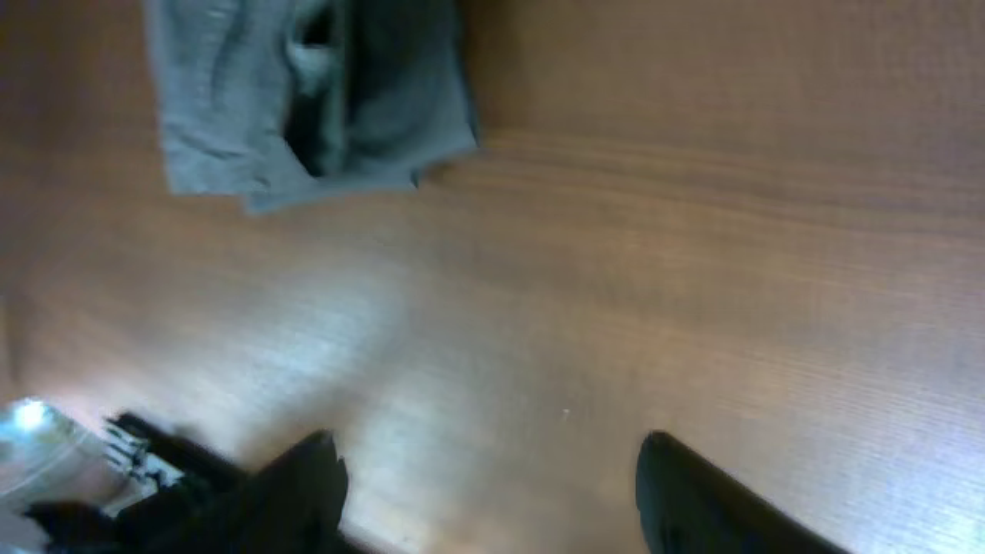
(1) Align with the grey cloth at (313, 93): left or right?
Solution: left
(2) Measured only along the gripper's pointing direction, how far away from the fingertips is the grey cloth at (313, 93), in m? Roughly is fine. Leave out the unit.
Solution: 0.27
